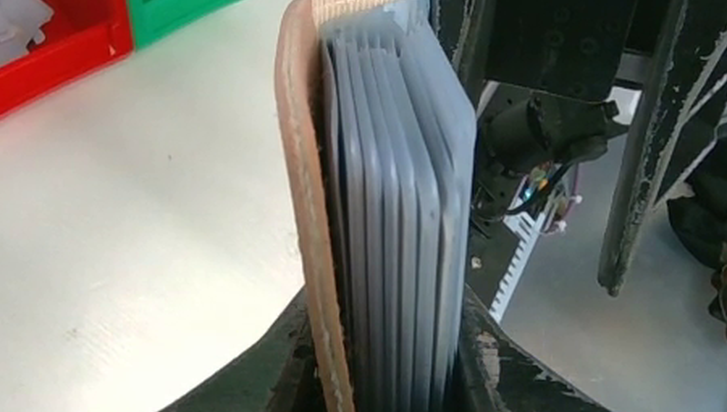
Point (272, 151) or point (608, 391): which one is farther away from the camera?
Point (608, 391).
Which has the larger depth value, point (113, 126) or point (422, 218)?
Point (113, 126).
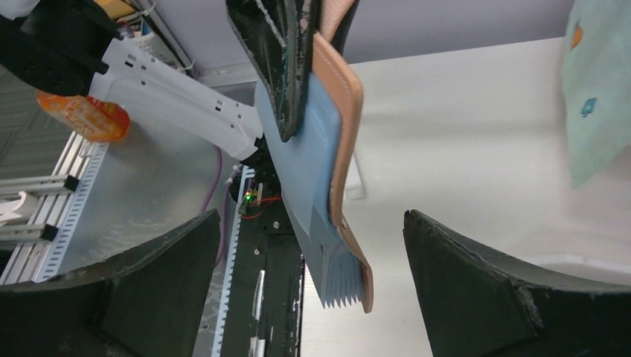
Which has the larger depth value, point (425, 29) or point (313, 74)?
Point (425, 29).
